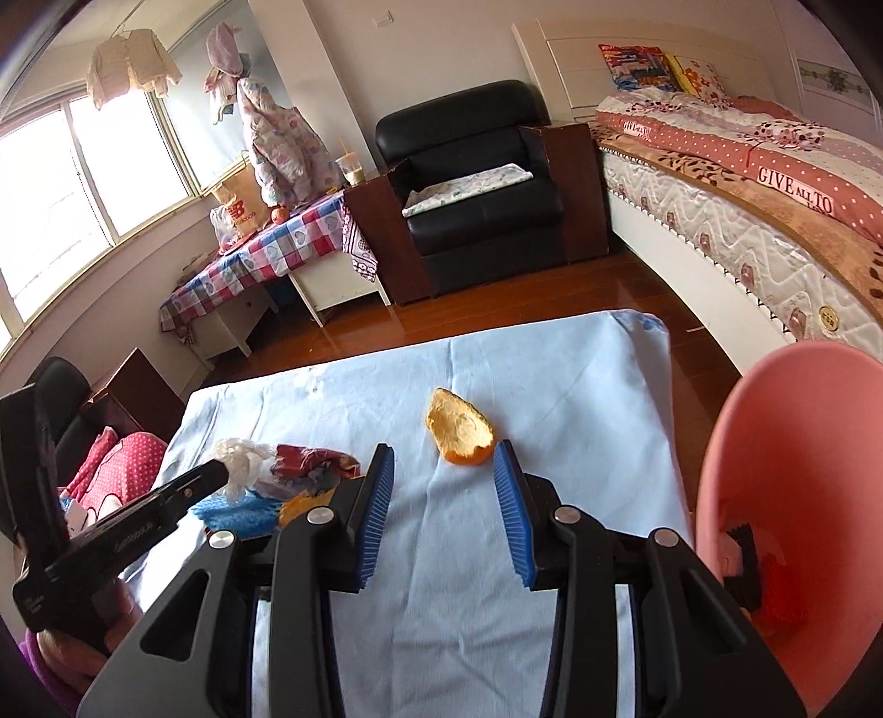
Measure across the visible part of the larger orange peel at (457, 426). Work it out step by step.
Actual span: about 3.6 cm
Edges: (432, 439), (482, 414)
Span in pixels = sqrt((482 - 432)^2 + (439 - 414)^2) = 56 px
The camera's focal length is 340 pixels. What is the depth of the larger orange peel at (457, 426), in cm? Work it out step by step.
Distance from the camera = focal length * actual span / span in pixels = 340 * 3.6 / 56 = 21.9 cm
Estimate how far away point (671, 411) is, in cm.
17.5
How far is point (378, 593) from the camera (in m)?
0.157
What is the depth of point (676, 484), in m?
0.134
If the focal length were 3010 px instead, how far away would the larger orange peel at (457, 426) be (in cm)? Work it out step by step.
Distance from the camera = focal length * actual span / span in pixels = 3010 * 3.6 / 56 = 193.5 cm
